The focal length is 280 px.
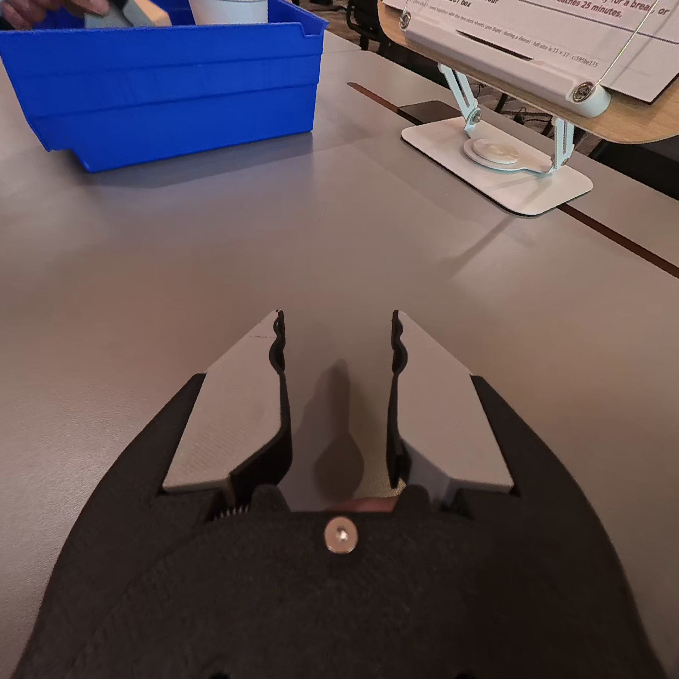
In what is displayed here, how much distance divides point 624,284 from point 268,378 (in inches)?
13.75

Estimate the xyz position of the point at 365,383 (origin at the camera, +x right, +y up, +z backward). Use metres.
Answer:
(0.017, -0.030, -0.190)

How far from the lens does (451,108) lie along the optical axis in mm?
481

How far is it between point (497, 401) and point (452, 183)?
346mm

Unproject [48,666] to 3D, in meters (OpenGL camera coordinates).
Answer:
(-0.040, -0.045, -0.039)

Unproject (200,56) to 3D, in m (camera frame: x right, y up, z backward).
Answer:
(-0.129, 0.263, -0.264)

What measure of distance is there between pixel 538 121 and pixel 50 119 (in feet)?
11.84

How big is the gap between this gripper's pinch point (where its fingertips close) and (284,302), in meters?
0.08

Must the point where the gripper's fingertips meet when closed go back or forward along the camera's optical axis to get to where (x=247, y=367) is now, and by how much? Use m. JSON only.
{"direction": "back", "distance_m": 0.058}

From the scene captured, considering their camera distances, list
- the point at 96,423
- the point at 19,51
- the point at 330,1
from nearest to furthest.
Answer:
the point at 96,423 → the point at 19,51 → the point at 330,1

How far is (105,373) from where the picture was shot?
177 millimetres

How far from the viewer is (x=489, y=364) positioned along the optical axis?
0.679 feet

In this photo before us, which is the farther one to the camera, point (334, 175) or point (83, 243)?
point (334, 175)

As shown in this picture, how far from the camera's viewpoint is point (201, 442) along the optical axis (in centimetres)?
7.0

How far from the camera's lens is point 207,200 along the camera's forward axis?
282mm

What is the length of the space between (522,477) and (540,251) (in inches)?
11.83

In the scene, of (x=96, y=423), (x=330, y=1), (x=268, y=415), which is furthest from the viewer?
(x=330, y=1)

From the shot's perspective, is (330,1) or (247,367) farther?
(330,1)

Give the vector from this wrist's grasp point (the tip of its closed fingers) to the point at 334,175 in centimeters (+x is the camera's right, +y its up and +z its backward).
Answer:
(-0.5, 17.4, -17.6)

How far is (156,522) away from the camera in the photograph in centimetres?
5.5

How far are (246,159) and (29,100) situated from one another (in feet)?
0.57

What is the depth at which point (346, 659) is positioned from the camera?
0.04 m

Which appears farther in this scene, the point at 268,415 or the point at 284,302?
the point at 284,302

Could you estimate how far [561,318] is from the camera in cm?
23.9

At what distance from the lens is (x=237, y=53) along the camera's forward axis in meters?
0.28

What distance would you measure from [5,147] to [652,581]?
62.3cm

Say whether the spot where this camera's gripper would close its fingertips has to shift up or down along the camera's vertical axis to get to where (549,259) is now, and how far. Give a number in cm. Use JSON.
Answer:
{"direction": "up", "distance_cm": 6.5}
